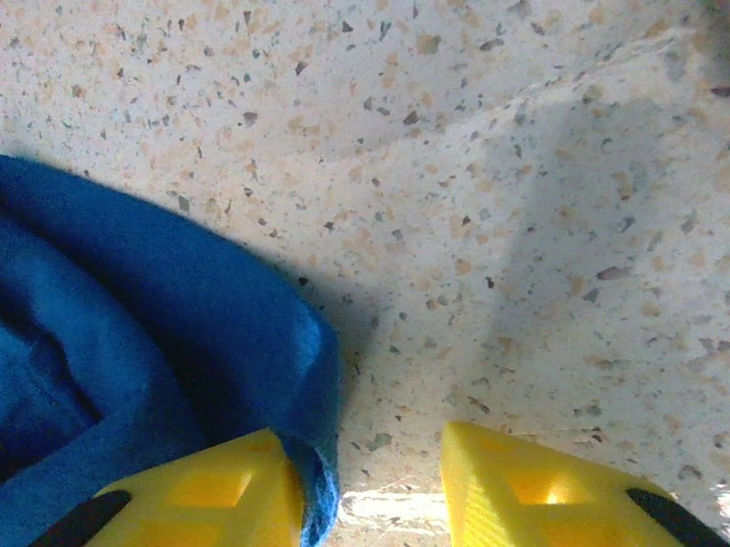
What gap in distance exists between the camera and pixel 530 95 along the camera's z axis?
0.076 m

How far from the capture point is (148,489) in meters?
0.065

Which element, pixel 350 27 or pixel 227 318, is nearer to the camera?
pixel 350 27

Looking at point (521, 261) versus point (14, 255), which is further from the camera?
point (14, 255)

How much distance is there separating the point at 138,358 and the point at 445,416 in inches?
2.65

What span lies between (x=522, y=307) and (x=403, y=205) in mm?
30

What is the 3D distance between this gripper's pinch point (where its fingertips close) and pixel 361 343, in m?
0.021

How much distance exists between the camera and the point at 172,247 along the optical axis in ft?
0.357

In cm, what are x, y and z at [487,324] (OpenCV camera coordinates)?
(2.4, 0.9, 8.8)

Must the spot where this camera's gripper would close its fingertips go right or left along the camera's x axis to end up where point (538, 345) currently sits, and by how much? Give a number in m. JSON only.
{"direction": "right", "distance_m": 0.032}

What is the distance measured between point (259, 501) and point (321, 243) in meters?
0.053

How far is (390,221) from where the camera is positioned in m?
0.090

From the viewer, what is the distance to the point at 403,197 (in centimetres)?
8.8

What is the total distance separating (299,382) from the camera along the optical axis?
0.096 metres

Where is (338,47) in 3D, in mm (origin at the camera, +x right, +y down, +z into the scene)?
(-6, -45, 86)

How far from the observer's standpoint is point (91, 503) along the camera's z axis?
6.2 cm

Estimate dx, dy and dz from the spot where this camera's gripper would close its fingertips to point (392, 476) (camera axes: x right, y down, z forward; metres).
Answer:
(0.005, 0.012, 0.012)

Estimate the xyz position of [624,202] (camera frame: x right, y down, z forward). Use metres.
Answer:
(0.043, -0.013, 0.074)

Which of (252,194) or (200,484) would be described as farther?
(252,194)

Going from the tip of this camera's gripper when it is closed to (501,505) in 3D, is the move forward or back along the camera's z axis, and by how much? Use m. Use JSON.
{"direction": "back", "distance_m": 0.033}

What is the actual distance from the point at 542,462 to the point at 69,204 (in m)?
0.127

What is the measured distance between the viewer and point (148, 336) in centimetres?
10.1

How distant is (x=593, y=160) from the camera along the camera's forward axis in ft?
0.245

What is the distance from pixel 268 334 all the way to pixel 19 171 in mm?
87

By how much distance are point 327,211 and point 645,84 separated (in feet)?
0.198
